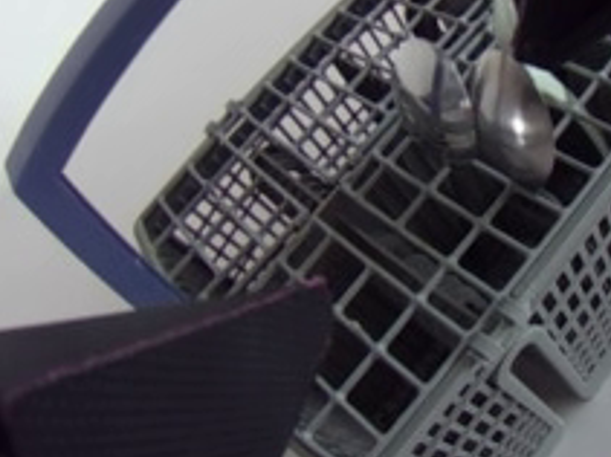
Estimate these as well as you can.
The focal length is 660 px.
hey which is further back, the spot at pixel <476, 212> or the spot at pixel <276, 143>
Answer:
spot at pixel <276, 143>
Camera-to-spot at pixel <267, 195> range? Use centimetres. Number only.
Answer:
22.8
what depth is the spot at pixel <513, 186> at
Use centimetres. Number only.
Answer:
17.1
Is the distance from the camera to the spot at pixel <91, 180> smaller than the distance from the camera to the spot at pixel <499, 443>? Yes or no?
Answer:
No
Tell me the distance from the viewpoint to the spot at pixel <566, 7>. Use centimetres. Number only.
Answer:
11.6
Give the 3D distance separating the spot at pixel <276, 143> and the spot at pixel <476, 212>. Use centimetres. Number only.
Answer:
8.5
